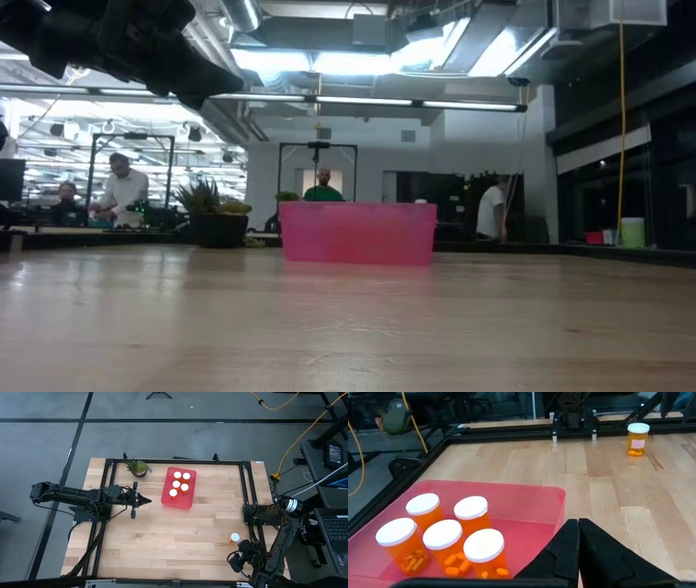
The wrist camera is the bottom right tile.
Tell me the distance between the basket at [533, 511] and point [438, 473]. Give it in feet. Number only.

1.0

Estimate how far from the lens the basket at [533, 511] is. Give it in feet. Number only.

1.3

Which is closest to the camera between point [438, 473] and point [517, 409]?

point [438, 473]

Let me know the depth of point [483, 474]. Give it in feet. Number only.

1.8

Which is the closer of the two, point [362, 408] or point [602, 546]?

point [602, 546]

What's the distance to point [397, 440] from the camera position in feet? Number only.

9.6

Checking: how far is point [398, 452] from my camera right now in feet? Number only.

8.6

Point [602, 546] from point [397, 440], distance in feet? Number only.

10.7

